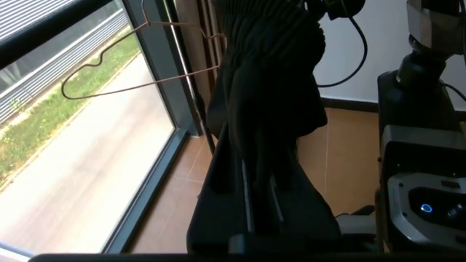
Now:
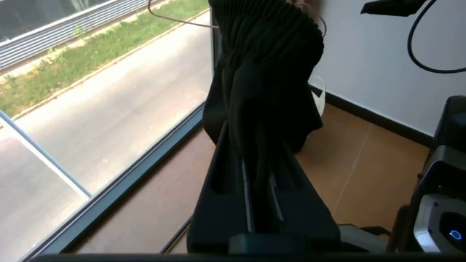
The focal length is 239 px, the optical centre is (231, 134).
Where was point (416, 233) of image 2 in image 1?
[393, 217]
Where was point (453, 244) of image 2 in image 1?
[426, 218]
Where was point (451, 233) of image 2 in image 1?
[422, 208]
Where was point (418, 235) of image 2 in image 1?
[394, 218]
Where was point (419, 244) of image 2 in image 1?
[397, 228]
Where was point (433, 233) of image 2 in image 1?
[406, 214]
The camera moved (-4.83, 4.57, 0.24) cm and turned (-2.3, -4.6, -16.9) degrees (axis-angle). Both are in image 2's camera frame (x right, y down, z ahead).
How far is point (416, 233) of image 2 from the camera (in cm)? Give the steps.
Match in image 1: (393, 217)
Lens distortion: small
Without the rotation = (393, 217) rotated by (2.3, 4.6, 16.9) degrees = (387, 258)
Disparity in x = 387 − 416 = -29 px
Pixels from centre = 387 − 231 = 156 px
Depth = (focal length × move right − pixels from centre × move ahead) / disparity = (239 × (-4.83) − 156 × 0.24) / (-29) = (-1154.37 − 37.44) / (-29) = -1191.81 / (-29) = 41.1 cm
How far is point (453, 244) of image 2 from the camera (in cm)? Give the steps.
Match in image 1: (426, 218)
Lens distortion: small
Without the rotation = (426, 218) rotated by (2.3, 4.6, 16.9) degrees = (422, 271)
Disparity in x = 422 − 453 = -31 px
Pixels from centre = 422 − 231 = 191 px
Depth = (focal length × move right − pixels from centre × move ahead) / disparity = (239 × (-4.83) − 191 × 0.24) / (-31) = (-1154.37 − 45.84) / (-31) = -1200.21 / (-31) = 38.7 cm
